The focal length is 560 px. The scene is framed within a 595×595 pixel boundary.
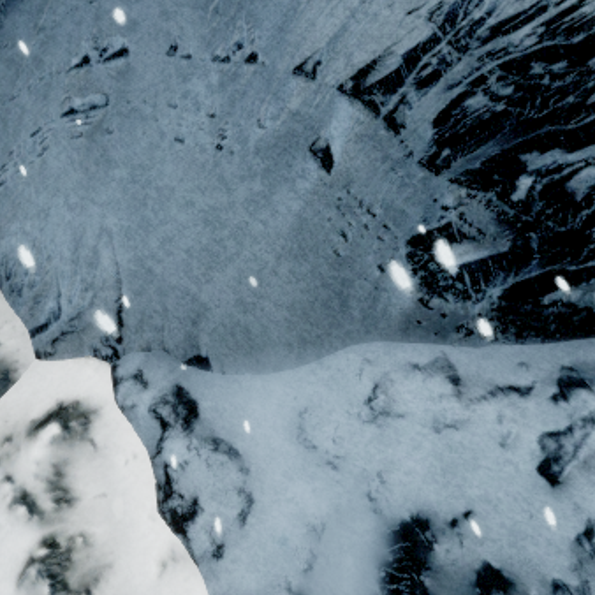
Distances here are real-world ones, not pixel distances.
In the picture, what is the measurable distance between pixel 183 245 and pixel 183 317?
522 millimetres

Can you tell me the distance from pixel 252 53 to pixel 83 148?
1.53 m

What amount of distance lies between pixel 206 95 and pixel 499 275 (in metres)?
2.34

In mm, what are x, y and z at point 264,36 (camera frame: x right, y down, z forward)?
(-259, -1875, 4008)

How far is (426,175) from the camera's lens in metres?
3.58

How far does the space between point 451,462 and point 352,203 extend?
5.38 feet

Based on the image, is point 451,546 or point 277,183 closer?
point 451,546

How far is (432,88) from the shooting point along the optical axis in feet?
11.6

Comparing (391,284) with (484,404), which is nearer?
(484,404)

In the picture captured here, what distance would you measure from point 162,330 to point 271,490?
4.34ft

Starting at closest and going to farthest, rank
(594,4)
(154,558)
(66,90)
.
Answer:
(594,4) → (154,558) → (66,90)

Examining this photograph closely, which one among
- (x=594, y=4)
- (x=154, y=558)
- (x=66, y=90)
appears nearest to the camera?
(x=594, y=4)

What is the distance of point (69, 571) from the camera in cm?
332

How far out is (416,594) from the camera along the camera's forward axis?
317cm

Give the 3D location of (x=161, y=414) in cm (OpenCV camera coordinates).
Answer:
(-97, 81, 382)

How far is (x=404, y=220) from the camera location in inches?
143

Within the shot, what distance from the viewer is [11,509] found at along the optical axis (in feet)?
11.0

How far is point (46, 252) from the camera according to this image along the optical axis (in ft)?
13.9

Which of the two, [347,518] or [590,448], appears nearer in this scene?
[590,448]

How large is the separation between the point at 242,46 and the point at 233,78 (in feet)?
0.79

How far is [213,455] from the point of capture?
371 cm

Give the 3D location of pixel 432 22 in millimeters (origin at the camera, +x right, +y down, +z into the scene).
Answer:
(767, -1656, 3543)

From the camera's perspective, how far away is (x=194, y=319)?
13.0ft
